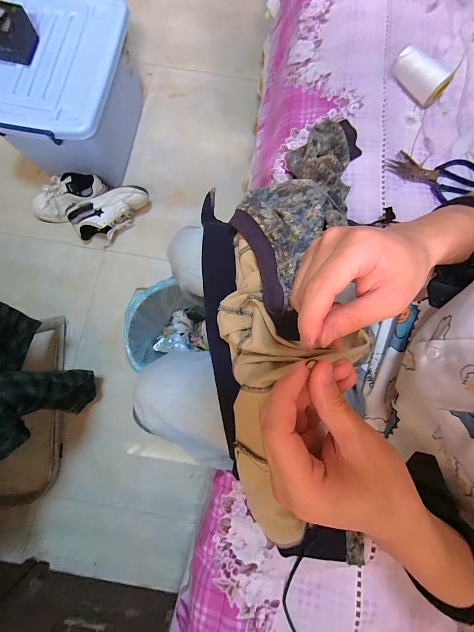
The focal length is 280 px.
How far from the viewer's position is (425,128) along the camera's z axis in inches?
22.58

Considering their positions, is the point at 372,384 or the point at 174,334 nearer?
the point at 372,384

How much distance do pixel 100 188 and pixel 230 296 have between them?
0.797 m

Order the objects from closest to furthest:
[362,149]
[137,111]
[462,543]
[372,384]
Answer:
1. [462,543]
2. [372,384]
3. [362,149]
4. [137,111]

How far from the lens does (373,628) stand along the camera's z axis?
0.400 m

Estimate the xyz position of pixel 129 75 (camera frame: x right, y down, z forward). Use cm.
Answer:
(-37.8, -84.4, 98.9)

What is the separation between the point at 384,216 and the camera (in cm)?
52.8

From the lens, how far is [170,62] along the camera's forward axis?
1.111 m

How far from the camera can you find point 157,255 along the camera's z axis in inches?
39.14

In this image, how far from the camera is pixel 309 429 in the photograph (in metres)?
0.199

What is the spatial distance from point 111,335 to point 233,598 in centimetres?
77.2

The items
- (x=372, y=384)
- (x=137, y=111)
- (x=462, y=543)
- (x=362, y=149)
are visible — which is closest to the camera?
(x=462, y=543)

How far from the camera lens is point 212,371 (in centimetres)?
40.3

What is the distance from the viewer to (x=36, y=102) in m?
0.746

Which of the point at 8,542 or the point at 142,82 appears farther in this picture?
the point at 142,82

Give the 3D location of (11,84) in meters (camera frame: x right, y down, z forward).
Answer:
(-0.604, -0.619, 0.754)

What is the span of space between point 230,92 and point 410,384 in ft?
4.166

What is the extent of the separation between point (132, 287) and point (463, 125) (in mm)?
976

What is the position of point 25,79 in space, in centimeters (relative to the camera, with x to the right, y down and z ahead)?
(-56.9, -63.7, 75.8)

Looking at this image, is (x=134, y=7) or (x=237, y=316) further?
(x=134, y=7)

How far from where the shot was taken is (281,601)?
0.420 metres

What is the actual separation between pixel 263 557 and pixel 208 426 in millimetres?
232

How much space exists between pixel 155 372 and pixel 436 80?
75.5 cm
